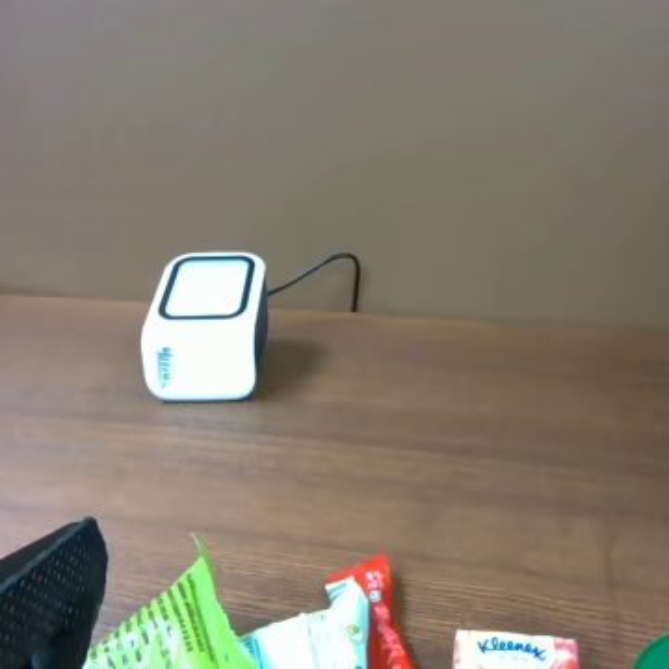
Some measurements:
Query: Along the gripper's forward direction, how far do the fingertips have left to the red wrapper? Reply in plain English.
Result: About 154 mm along the axis.
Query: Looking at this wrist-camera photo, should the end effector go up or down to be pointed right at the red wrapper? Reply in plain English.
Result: The gripper should go down.
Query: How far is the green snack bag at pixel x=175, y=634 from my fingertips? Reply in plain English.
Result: Something like 204 mm.
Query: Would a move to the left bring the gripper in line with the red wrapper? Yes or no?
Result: yes
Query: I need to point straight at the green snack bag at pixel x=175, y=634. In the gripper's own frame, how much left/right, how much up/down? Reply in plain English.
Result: You'd move 93 mm to the left and 148 mm down.
